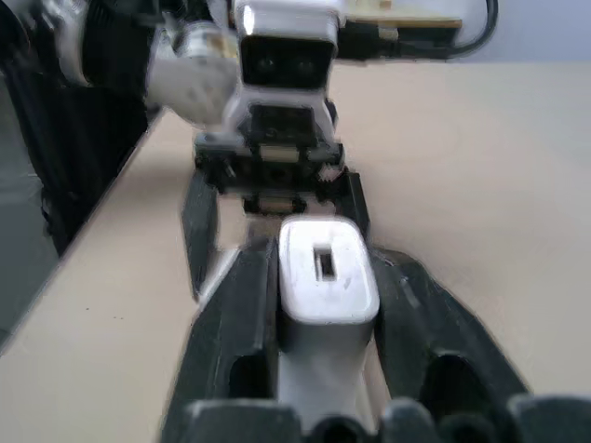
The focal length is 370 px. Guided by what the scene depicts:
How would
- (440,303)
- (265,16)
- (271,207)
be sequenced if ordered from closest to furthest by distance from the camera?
(440,303) < (265,16) < (271,207)

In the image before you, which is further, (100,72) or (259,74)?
(100,72)

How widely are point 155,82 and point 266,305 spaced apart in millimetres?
227

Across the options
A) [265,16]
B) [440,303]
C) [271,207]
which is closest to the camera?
[440,303]

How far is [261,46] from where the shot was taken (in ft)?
0.509

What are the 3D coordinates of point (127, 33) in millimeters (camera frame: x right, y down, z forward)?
(-106, -119, 230)

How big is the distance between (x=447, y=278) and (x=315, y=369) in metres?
0.160

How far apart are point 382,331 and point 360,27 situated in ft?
0.483

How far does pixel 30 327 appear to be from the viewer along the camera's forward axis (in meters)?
0.180

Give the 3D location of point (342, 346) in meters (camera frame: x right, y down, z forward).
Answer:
(0.010, 0.027, 0.079)

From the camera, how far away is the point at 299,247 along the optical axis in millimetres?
91

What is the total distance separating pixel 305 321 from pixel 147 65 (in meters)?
0.228

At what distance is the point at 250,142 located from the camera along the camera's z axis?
180 mm

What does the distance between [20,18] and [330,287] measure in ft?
0.830

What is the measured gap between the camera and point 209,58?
9.39 inches

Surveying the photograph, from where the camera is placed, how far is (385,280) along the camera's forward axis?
78 mm

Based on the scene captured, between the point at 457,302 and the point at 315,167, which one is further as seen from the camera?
the point at 315,167

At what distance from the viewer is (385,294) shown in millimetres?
77

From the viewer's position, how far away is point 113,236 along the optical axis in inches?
9.45

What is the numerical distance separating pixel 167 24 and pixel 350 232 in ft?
0.703

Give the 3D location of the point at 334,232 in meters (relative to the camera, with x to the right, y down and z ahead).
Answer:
(0.010, 0.003, 0.096)

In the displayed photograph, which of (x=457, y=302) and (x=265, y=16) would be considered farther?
(x=265, y=16)

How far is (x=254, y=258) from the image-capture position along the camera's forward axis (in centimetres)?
8.1
